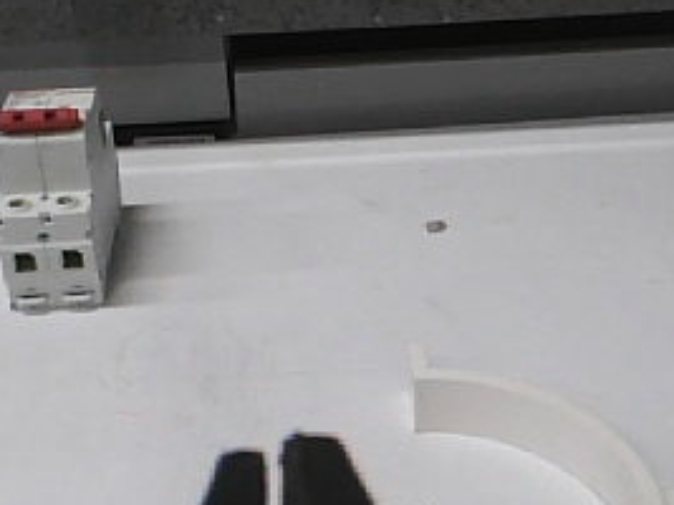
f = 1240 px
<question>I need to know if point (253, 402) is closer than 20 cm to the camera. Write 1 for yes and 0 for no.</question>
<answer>0</answer>
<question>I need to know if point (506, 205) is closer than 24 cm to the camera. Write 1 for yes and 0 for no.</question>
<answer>0</answer>
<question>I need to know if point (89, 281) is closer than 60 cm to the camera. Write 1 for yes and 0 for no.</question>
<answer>1</answer>
